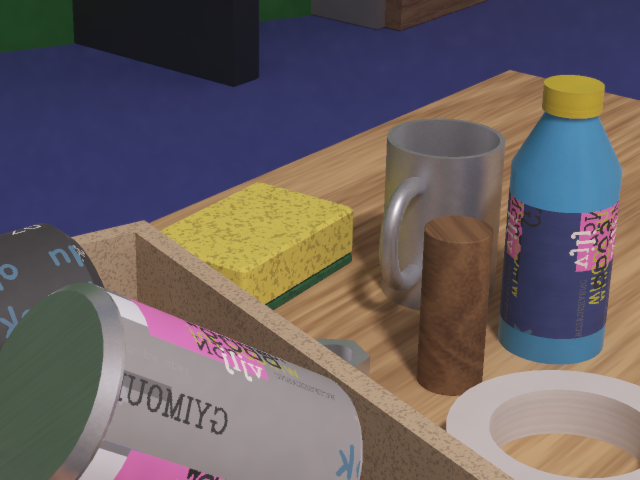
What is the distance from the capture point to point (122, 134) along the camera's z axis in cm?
286.7

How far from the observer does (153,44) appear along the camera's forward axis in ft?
10.677

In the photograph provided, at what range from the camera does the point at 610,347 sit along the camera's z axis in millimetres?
793

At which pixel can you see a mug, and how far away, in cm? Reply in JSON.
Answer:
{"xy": [435, 194], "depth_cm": 79.9}

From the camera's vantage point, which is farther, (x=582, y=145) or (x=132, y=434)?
(x=582, y=145)

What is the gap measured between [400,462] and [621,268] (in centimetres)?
34.9

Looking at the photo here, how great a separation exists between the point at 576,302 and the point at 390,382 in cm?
10.4

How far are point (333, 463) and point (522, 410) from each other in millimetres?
229

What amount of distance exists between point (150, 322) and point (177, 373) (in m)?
0.019

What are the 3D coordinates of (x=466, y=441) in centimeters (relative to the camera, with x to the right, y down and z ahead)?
(6.5, 8.9, 65.7)

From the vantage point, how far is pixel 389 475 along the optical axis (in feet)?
1.923

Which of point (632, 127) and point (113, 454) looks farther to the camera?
point (632, 127)

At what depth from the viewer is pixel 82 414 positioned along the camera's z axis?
438 mm

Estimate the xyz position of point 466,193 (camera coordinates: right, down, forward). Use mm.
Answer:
(79, -25, 799)

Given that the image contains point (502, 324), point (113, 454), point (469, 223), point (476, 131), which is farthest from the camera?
point (476, 131)

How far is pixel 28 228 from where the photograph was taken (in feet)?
2.003

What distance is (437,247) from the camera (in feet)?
2.342

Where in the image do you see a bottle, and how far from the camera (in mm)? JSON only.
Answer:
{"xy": [561, 229], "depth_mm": 744}

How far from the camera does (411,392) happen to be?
745 millimetres
